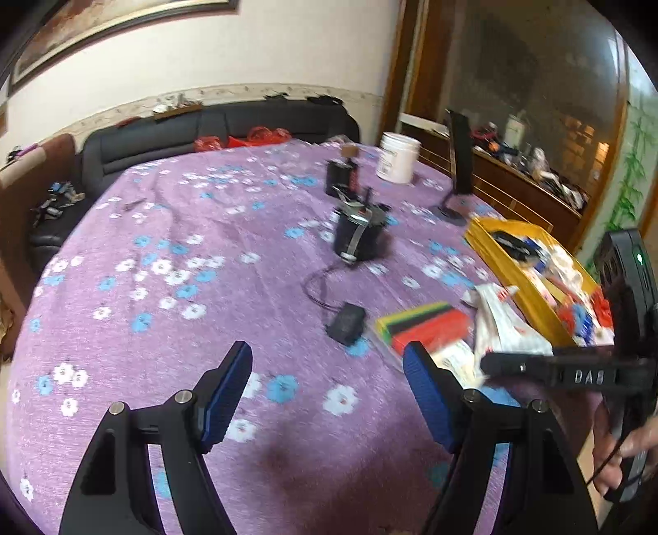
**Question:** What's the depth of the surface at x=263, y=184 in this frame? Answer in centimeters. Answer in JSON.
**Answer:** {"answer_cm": 43.3}

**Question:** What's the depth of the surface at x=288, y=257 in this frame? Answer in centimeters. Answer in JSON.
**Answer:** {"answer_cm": 28.2}

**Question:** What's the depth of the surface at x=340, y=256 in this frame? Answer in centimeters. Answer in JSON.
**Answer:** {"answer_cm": 29.1}

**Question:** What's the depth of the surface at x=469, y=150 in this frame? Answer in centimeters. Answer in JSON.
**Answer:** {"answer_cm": 38.2}

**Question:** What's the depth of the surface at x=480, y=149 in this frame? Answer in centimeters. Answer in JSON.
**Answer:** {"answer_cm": 94.8}

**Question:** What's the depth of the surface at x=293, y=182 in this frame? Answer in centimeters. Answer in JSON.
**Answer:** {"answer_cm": 44.8}

